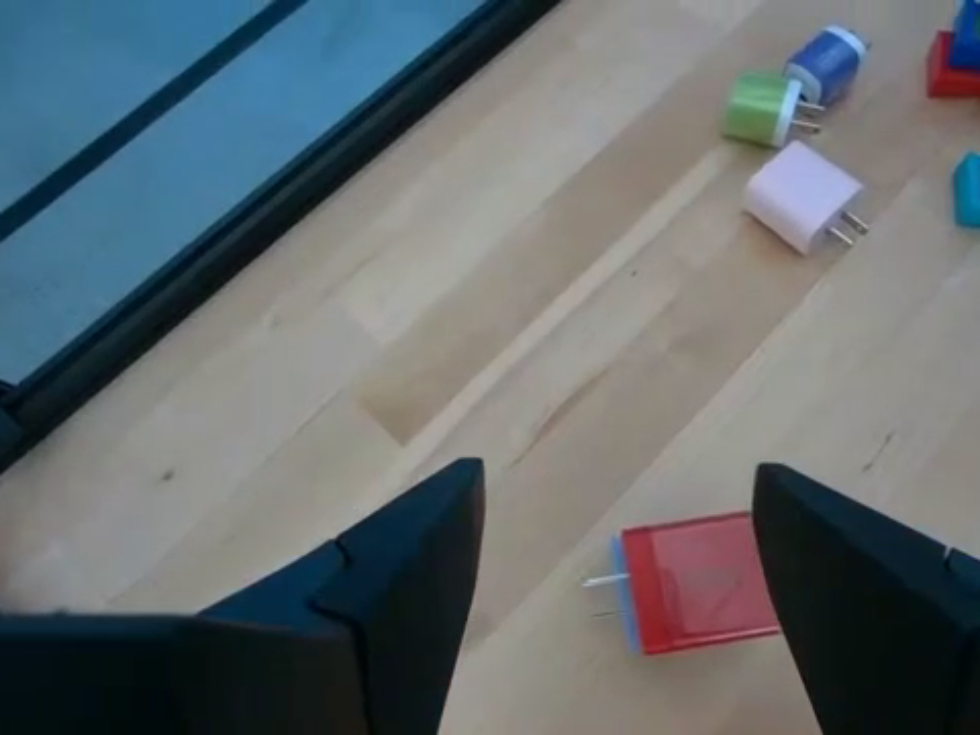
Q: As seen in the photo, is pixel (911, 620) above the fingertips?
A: no
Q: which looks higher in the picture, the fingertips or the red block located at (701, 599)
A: the fingertips
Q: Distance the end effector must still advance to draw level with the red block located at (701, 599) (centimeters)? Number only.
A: 10.1
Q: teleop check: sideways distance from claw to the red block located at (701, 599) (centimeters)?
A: 4.3 right
